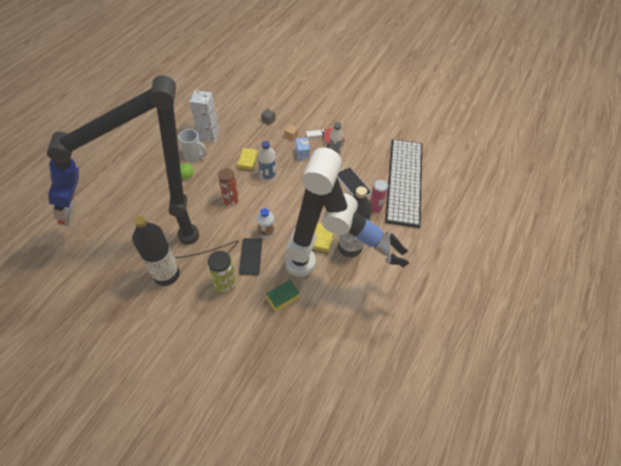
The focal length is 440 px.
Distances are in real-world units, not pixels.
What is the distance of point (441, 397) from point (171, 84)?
1.114m

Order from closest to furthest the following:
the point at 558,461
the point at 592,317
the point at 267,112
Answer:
the point at 558,461
the point at 592,317
the point at 267,112

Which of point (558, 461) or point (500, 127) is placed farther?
point (500, 127)

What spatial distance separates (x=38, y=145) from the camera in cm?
176.8

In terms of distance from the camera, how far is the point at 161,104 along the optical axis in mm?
1032

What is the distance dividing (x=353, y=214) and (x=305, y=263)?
332 mm

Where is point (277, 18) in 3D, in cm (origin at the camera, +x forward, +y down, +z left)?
(233.7, -114.2, 17.3)

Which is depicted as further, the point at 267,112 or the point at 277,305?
the point at 267,112

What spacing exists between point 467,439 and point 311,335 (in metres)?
0.519

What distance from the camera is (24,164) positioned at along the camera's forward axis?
170.8 centimetres

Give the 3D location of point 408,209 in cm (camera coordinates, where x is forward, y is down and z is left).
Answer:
(163.3, -8.9, -36.7)

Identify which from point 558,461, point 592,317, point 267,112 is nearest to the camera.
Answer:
point 558,461

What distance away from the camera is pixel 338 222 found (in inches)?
45.77

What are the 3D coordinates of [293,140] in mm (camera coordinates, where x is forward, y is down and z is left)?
(1826, -386, 71)

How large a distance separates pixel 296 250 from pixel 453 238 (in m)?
0.607

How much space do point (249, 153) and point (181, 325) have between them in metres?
0.728

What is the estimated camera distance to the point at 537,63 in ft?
7.200

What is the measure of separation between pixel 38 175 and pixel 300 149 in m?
1.011

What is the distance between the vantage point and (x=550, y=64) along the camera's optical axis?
7.198 ft

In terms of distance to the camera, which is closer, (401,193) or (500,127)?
(401,193)

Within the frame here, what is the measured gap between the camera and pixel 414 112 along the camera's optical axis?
6.427ft

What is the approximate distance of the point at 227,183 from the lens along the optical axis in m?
1.521

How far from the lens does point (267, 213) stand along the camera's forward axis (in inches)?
57.86
